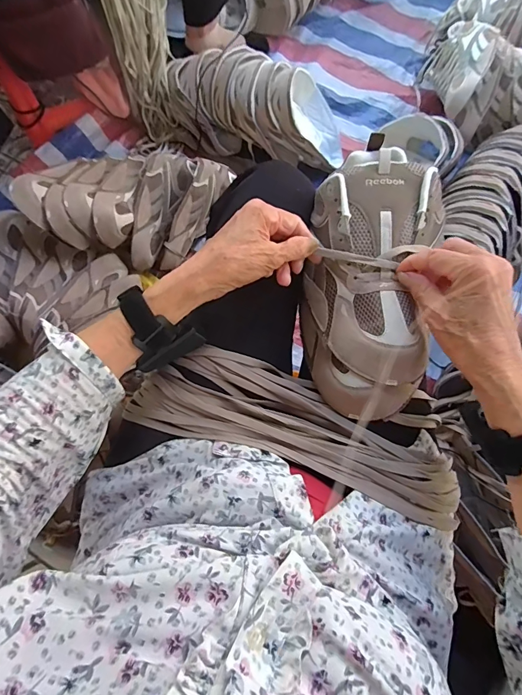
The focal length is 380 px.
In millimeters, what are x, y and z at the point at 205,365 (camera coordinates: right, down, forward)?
(-55, 18, 381)

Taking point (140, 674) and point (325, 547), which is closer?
point (140, 674)

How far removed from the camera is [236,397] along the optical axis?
38.5 cm

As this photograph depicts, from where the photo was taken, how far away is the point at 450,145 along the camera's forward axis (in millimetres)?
848

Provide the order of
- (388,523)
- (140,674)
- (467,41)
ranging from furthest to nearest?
(467,41), (388,523), (140,674)

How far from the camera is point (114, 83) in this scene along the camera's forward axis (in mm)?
918

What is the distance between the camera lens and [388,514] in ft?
1.134

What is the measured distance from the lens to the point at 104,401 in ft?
1.098

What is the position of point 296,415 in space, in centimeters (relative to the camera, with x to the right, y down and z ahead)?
(3.6, 6.9, 39.1)

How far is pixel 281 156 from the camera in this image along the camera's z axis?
0.952 meters

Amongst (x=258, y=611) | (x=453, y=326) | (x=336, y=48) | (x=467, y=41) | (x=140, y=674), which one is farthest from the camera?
(x=336, y=48)

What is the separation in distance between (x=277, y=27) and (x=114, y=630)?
4.624ft

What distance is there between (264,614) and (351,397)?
19.5 cm

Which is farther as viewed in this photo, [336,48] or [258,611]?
[336,48]

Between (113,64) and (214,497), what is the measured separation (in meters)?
0.998

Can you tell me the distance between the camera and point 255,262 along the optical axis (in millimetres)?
335

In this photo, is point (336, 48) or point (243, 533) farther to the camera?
point (336, 48)

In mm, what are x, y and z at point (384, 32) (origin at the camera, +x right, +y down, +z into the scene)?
(364, -932, 1132)

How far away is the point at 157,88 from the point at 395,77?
0.663 m

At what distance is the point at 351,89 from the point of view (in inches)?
41.63

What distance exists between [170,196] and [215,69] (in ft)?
1.084

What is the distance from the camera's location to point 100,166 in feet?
2.589

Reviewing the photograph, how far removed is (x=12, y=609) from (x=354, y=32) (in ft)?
4.844
